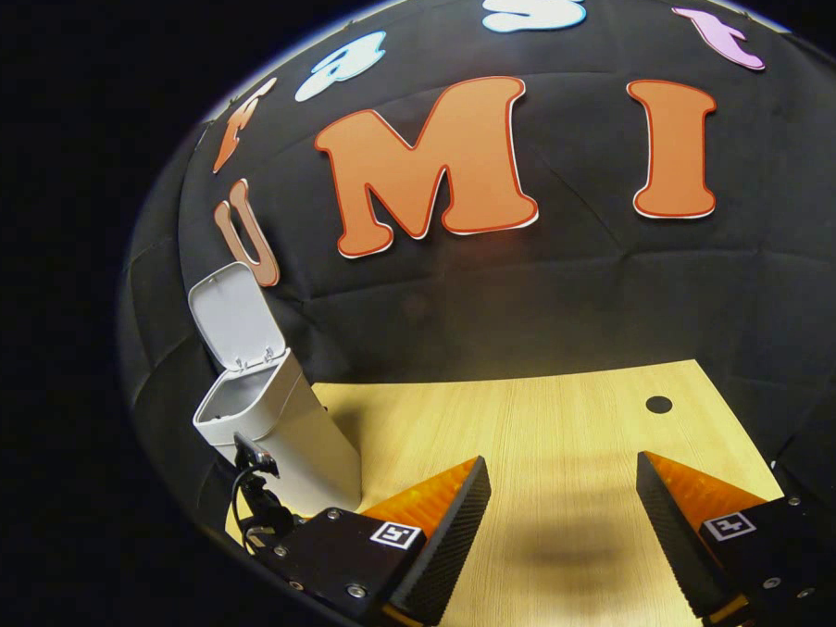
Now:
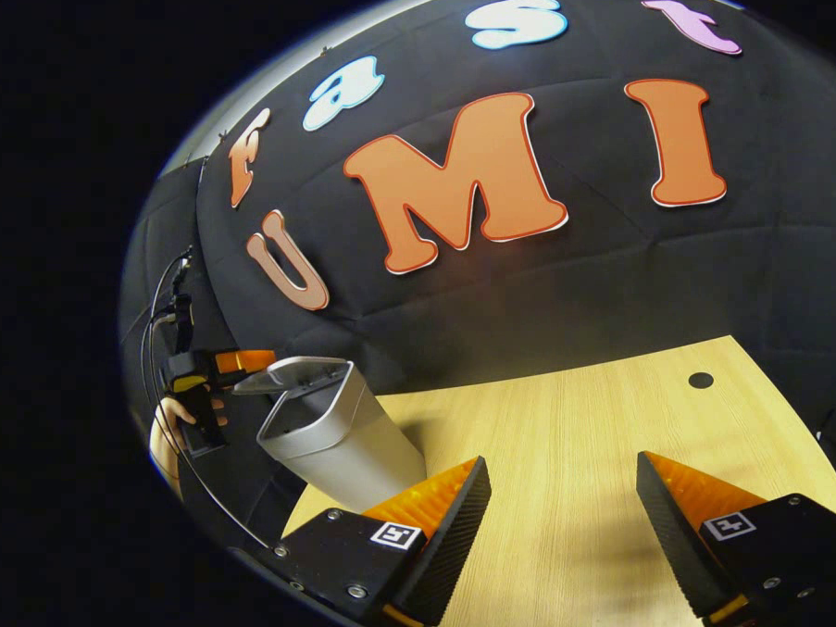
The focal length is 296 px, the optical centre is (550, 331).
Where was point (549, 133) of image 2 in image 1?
[535, 124]
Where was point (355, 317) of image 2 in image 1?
[304, 299]
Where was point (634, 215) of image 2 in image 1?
[611, 222]
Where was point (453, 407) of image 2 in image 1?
[395, 405]
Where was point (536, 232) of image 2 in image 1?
[501, 228]
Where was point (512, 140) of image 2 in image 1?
[492, 126]
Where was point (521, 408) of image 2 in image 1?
[464, 415]
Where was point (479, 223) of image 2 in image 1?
[440, 212]
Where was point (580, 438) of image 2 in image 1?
[522, 455]
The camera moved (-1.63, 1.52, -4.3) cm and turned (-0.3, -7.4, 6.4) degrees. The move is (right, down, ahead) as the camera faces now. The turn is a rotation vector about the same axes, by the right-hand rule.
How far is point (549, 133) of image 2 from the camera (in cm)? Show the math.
In image 1: (535, 124)
Lens distortion: too large to triangulate
Depth ≈ 37.9 cm
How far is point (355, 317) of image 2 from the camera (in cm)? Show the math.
In image 1: (304, 299)
Lens distortion: too large to triangulate
Depth ≈ 59.0 cm
